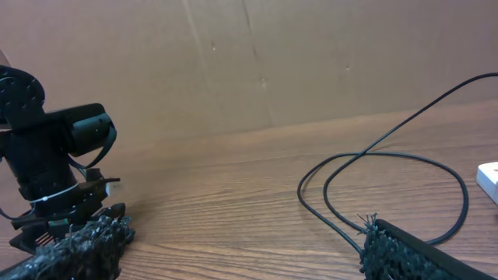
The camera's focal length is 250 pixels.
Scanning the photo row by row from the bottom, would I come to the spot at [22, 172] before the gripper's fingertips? No.
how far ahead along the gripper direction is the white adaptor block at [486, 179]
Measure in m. Estimated 0.176 m.
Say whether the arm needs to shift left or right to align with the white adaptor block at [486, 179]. Hmm, right.
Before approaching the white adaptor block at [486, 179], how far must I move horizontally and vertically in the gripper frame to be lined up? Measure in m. It's 0.278 m to the right and 0.092 m down in the gripper's frame.
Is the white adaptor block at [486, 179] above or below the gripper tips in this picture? The white adaptor block at [486, 179] appears above the gripper tips in the picture.
